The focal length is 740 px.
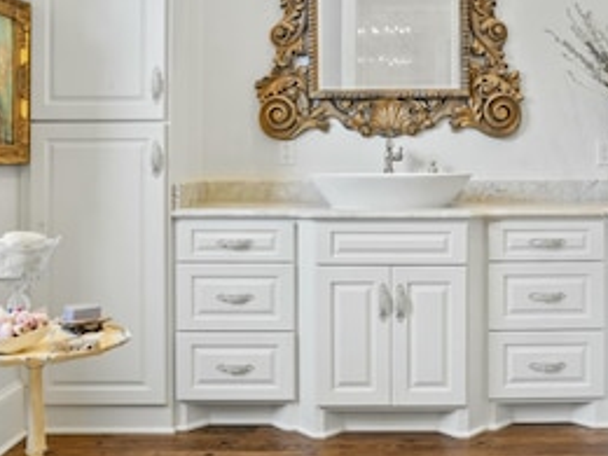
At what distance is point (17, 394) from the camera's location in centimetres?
321

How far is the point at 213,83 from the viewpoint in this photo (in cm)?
363

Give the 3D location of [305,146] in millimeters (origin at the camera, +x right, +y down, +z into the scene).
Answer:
(17, -406, 3604)

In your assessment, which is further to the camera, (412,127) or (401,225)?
(412,127)

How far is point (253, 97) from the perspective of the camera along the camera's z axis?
11.9 feet

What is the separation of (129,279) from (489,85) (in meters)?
1.86

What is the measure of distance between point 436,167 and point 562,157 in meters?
0.62

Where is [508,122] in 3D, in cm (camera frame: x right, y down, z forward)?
(100, -51, 346)

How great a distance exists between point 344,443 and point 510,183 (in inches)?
56.1

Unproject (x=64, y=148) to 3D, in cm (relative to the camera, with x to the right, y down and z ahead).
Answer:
(-96, -34, 315)

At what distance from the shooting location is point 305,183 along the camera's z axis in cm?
359

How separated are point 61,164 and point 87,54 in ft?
1.52

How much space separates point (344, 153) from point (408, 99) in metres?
0.40

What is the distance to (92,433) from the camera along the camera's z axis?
10.7ft

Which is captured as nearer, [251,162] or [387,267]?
[387,267]

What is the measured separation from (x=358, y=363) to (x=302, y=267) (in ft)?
1.48

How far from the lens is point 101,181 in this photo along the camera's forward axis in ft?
10.4

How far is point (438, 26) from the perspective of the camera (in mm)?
3453

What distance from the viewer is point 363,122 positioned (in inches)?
140

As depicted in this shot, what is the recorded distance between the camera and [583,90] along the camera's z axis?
135 inches
